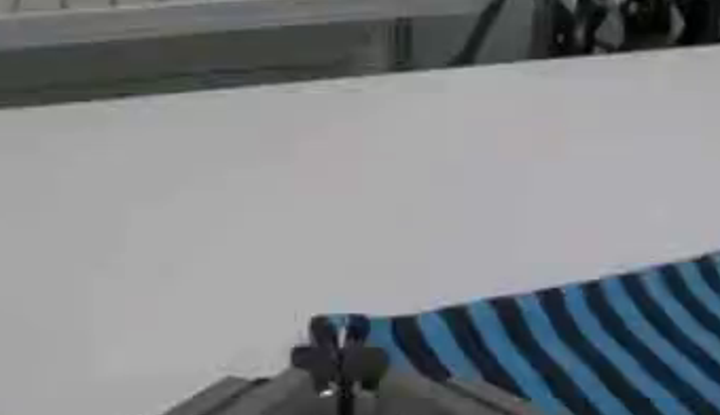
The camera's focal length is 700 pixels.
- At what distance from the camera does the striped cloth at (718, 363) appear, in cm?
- The camera is 24 cm from the striped cloth at (718, 363).
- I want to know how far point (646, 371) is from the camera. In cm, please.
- That's 23 cm.
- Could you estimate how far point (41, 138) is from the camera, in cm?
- 36 cm or so.
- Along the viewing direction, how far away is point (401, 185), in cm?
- 33 cm, roughly.
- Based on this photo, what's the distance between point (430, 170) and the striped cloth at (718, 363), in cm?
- Approximately 15 cm.
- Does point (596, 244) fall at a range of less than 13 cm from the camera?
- nope
